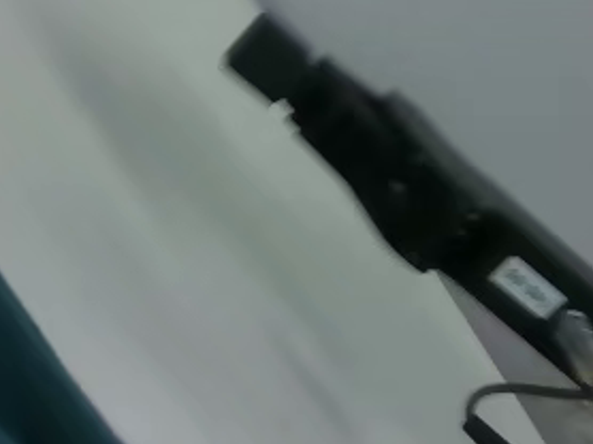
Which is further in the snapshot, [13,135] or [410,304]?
[410,304]

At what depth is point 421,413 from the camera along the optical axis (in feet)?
1.927

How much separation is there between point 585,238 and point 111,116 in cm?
24.9

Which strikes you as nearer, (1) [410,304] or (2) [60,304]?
(2) [60,304]

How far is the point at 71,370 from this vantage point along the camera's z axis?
0.431m

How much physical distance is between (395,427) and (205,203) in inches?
5.09

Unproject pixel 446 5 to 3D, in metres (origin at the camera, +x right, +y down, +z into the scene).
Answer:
(0.070, -0.101, 0.608)

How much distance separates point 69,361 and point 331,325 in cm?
15.9

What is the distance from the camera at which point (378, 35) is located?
62.8 cm

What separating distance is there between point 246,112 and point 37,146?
0.460 ft

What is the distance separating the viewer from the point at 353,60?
640 mm

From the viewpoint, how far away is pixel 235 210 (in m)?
0.545

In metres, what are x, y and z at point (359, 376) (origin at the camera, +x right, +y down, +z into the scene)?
(0.027, 0.066, 0.562)

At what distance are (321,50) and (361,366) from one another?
6.56 inches

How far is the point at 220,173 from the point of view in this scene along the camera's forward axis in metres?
0.549

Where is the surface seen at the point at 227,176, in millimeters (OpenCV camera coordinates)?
(-29, -20, 551)

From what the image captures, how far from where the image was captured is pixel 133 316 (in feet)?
1.531

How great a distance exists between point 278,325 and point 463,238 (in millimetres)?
118

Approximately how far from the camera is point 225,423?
1.574 ft

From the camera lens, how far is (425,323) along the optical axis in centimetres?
62.4
